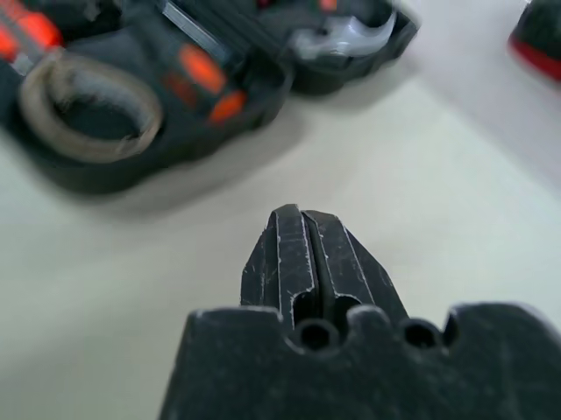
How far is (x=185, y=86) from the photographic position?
0.561 ft

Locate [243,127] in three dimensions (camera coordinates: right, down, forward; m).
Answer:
(-0.017, -0.042, 0.179)

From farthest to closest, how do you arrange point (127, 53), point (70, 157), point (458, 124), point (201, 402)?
point (458, 124)
point (127, 53)
point (70, 157)
point (201, 402)

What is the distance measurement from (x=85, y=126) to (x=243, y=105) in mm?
75

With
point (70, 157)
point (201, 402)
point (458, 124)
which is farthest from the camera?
point (458, 124)

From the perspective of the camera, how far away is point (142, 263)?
0.132m

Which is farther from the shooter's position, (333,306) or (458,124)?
(458,124)

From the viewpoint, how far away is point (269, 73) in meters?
0.196

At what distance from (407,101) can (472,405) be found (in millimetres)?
226

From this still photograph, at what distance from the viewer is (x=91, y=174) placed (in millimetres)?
139

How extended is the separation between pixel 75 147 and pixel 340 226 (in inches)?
4.38

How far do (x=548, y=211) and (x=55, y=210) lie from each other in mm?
263

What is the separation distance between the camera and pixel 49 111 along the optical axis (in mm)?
143

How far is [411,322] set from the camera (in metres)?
0.063

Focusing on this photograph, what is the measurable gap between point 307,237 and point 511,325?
0.138 feet

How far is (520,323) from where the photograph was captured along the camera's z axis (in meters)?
0.057

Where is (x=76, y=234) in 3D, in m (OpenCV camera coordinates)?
(-0.077, 0.010, 0.133)

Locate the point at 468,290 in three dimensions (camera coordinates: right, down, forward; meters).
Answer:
(0.090, 0.039, 0.162)

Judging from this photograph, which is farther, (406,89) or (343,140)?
(406,89)

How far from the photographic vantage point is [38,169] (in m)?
0.140

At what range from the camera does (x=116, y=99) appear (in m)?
0.158

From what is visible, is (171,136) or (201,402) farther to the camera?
(171,136)

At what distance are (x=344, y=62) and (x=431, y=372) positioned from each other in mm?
210
